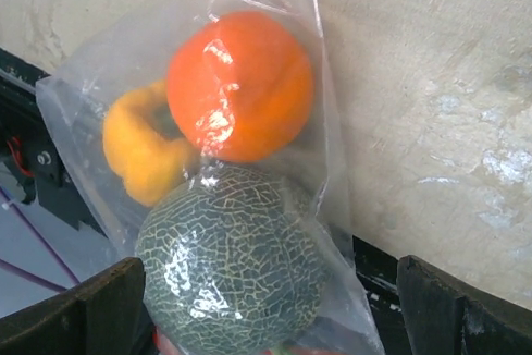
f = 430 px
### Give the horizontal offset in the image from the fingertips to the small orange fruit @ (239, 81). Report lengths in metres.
left by 0.014 m

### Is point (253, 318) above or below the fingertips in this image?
below

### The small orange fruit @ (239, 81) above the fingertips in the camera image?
yes

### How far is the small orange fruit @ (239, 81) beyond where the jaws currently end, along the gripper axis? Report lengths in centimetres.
9.2 cm

